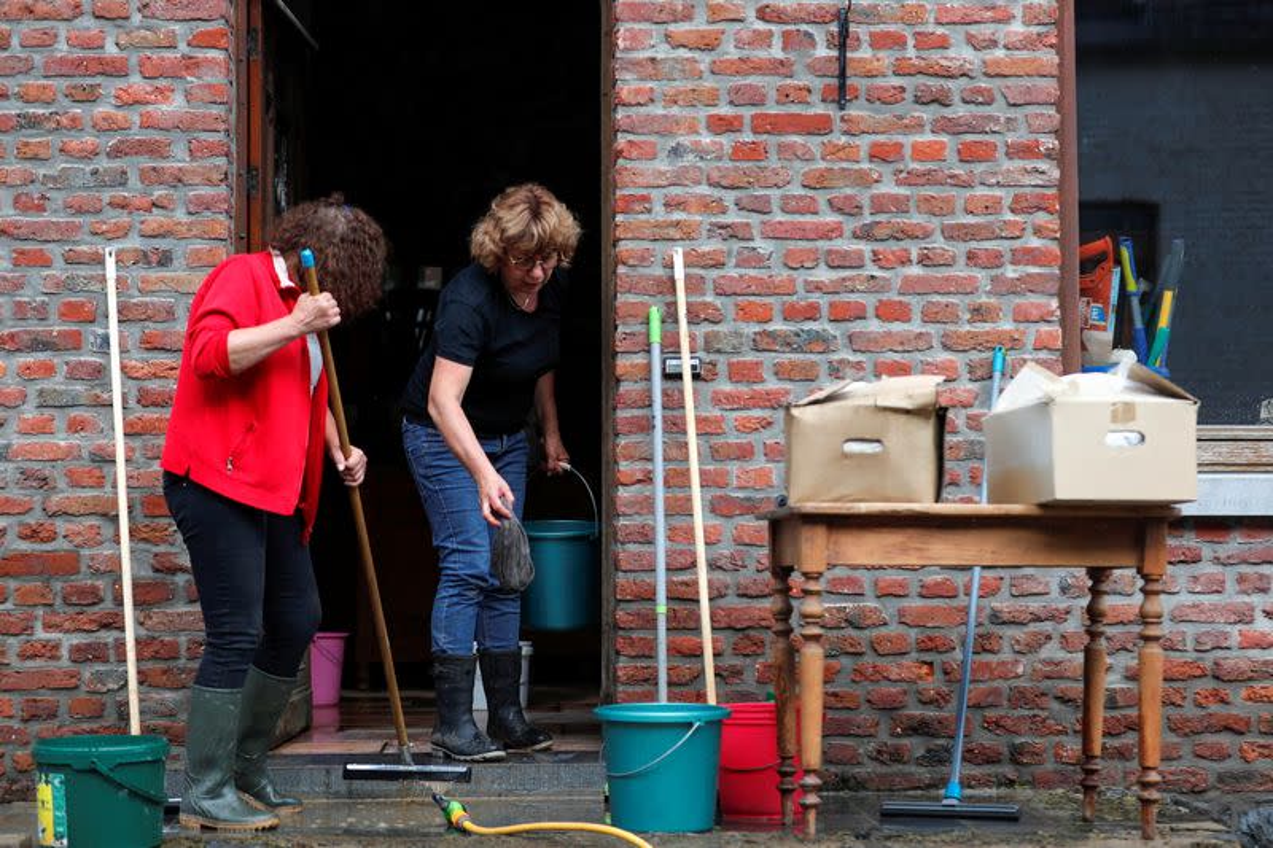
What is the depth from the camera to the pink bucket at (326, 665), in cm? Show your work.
Edges: (329, 631), (321, 708)
Actual span across the line of sight ≈ 30.3 cm
Apparent span = √((329 − 321)² + (708 − 631)²) = 77 px
Focal length ≈ 1750 px
Distance from the camera = focal length × actual span / apparent span = 1750 × 30.3 / 77 = 688.6 cm
